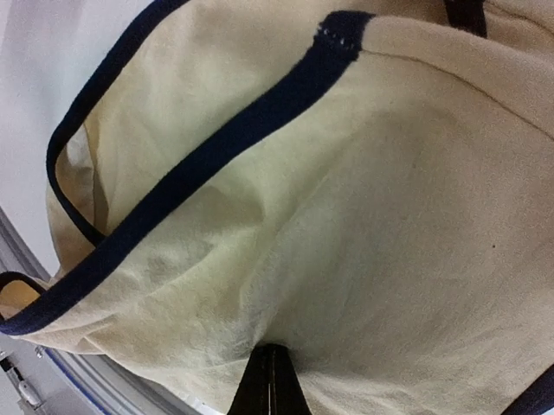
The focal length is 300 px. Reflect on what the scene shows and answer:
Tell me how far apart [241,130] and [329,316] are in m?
0.055

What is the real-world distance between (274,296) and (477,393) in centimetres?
7.5

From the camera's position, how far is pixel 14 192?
0.500 feet

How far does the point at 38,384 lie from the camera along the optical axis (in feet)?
1.003

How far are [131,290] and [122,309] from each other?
0.045 ft

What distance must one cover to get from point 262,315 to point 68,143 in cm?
9.3

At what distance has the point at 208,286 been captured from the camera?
87mm

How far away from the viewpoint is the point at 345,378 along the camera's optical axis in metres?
0.080

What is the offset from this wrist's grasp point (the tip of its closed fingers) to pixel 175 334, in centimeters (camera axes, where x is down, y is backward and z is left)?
(-0.8, -0.2, 3.3)

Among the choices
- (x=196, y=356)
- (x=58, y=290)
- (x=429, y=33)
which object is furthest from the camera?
(x=196, y=356)

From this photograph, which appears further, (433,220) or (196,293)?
(196,293)

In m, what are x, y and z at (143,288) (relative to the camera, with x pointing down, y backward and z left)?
(0.025, -0.085, 0.040)

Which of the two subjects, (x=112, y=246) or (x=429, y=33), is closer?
(x=429, y=33)

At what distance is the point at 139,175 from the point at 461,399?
0.129 metres

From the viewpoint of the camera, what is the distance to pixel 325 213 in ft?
0.229

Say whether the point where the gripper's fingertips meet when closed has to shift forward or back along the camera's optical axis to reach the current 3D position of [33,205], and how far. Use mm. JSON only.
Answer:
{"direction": "forward", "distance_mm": 48}

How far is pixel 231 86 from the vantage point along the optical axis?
0.070 m

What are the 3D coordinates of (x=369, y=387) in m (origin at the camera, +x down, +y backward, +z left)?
(0.057, -0.079, -0.031)

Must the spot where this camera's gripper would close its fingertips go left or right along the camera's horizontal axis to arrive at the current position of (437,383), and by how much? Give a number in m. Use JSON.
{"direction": "right", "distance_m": 0.052}

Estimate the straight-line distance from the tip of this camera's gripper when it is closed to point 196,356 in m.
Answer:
0.026

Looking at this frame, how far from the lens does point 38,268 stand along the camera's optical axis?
0.164m

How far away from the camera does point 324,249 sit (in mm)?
72

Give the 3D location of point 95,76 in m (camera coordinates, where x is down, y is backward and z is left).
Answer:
(-0.045, -0.082, 0.059)

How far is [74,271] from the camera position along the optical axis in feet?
0.237

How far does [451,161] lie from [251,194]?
49 millimetres

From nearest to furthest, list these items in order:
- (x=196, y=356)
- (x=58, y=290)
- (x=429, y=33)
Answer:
(x=429, y=33) < (x=58, y=290) < (x=196, y=356)
